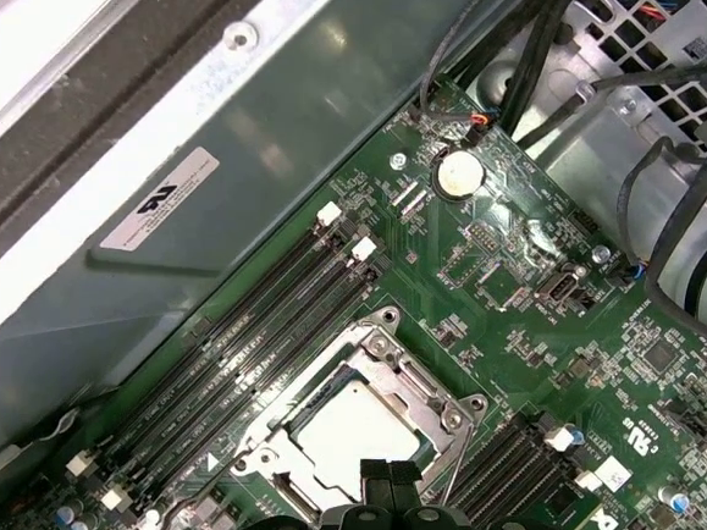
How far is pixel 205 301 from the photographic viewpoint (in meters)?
0.221

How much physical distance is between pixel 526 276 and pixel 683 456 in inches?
4.27

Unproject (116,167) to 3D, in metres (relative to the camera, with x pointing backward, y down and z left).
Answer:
(-0.068, -0.014, 0.034)

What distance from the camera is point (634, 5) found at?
19.7 cm

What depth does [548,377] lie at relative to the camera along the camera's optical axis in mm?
217

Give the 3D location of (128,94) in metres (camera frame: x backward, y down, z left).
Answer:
(-0.068, -0.024, 0.032)

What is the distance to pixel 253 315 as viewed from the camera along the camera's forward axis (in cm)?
21.4

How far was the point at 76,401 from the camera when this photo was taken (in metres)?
0.199

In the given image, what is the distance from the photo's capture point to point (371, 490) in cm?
12.4

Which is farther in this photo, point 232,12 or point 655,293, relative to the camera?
point 655,293

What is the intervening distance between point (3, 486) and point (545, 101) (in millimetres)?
295

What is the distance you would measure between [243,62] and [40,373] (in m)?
0.120

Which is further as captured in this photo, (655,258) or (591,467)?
(591,467)

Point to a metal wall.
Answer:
(206, 133)

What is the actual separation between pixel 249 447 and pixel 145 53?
184 mm

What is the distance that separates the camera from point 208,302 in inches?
8.53

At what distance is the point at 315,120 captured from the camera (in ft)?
0.493

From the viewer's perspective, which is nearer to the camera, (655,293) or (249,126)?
(249,126)

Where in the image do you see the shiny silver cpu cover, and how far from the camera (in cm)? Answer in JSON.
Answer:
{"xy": [442, 406], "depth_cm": 21.3}
